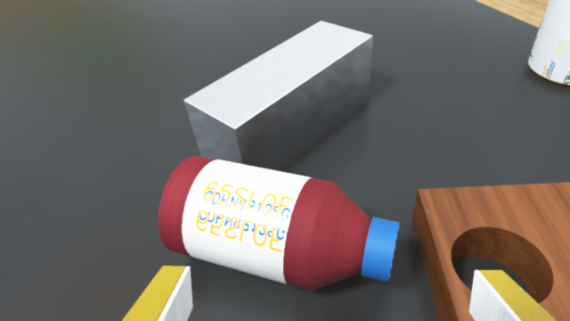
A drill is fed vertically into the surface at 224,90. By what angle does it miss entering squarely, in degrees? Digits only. 0
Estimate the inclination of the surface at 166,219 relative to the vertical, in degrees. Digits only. 32
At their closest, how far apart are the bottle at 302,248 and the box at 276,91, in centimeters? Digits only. 0.7
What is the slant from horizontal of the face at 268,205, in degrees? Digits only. 20
